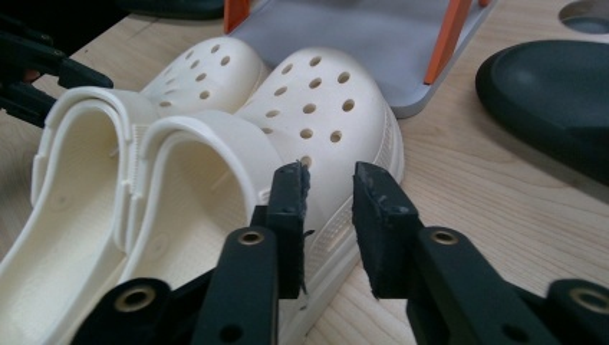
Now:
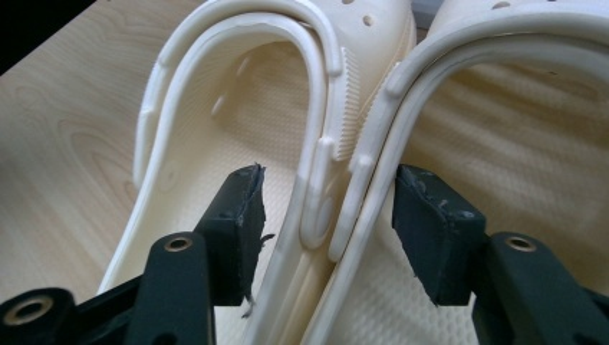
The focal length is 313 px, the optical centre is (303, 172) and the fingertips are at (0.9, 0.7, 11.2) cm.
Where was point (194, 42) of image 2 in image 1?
[66, 114]
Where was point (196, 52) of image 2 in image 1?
[67, 120]
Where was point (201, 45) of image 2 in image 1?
[70, 116]
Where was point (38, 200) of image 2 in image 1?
out of view
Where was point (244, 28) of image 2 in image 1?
[90, 108]
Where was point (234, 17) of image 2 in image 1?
[83, 101]
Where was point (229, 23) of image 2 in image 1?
[81, 104]
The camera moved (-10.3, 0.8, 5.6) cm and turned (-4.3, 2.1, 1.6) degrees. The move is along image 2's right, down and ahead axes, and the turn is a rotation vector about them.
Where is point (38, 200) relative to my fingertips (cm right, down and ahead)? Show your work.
Match in image 1: out of view, so can't triangulate
Estimated depth ≈ 23.3 cm
Right of the camera ≈ -20.0 cm
Down from the camera ≈ 2.1 cm
Offset = (right, down, depth) − fingertips = (-20.0, 2.1, 23.3) − (0.9, 0.7, 11.2) = (-20.9, 1.4, 12.1) cm
Would the fingertips close on that exact spot? no
